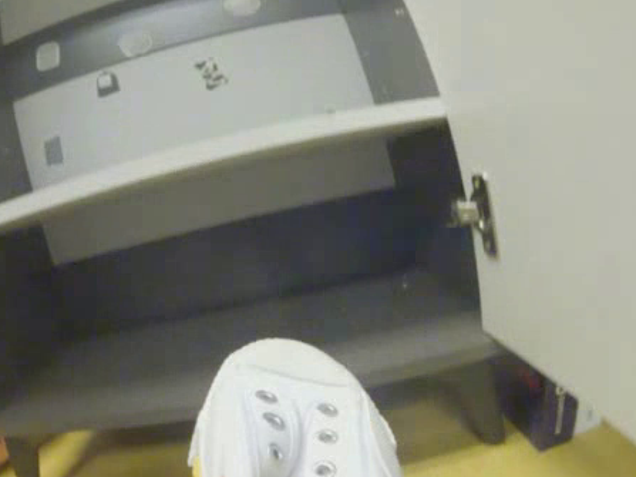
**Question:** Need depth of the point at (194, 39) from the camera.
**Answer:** roughly 57.8 centimeters

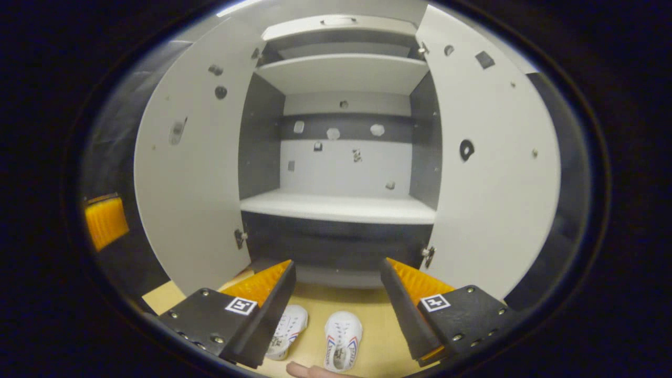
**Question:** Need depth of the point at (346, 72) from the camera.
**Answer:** roughly 40.9 centimeters

